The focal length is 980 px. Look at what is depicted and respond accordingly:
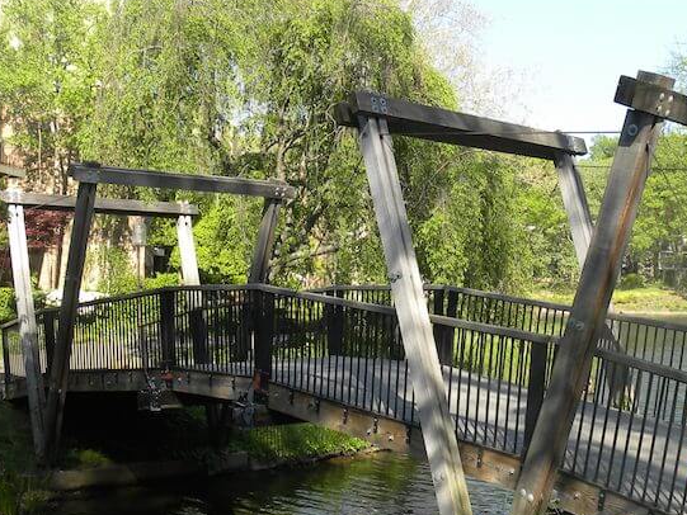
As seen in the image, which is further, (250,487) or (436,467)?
(250,487)

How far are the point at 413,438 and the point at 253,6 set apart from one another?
12.2 meters

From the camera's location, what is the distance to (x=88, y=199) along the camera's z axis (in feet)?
42.3

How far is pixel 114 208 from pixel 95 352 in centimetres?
211

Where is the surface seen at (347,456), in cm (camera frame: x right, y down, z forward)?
(7, 371, 1820)

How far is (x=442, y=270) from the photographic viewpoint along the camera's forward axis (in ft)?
63.5

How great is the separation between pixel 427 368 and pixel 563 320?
17.8 ft

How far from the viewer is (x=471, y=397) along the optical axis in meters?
9.60

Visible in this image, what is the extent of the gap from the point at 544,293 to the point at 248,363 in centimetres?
3039

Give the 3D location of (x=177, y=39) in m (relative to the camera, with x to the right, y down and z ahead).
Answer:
(-2.98, -3.92, 18.20)

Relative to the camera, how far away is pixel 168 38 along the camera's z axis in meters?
18.2

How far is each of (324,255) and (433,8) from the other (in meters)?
13.3

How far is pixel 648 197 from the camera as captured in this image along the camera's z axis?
27.0 metres

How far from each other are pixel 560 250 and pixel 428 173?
27.5 meters

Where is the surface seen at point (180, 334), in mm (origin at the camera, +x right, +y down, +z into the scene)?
(-1979, 945, 12142)

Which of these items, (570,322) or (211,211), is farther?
(211,211)

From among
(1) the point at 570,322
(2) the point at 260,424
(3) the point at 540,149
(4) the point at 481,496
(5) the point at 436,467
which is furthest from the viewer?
(4) the point at 481,496

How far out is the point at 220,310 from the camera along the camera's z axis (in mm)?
11422

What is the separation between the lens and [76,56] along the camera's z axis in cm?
3536

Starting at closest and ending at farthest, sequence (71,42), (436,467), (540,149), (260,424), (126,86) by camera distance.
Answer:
(436,467), (540,149), (260,424), (126,86), (71,42)

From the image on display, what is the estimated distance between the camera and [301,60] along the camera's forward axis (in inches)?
728

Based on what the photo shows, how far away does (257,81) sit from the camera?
18.6 meters

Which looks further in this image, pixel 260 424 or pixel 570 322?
pixel 260 424
